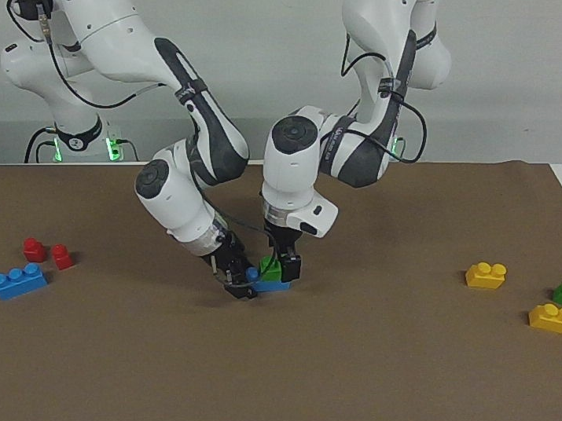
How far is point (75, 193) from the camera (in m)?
1.177
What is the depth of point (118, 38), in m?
0.757
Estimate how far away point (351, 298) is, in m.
1.018
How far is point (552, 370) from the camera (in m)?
0.933
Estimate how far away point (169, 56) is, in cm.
77.0
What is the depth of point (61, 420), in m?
0.859
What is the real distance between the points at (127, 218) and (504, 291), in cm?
84.9
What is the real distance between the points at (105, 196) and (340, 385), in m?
0.694
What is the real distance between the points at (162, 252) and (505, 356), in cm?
73.4
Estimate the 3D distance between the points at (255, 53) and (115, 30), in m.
1.033
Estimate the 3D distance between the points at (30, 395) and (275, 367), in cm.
45.7
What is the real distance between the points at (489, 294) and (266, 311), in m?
0.476
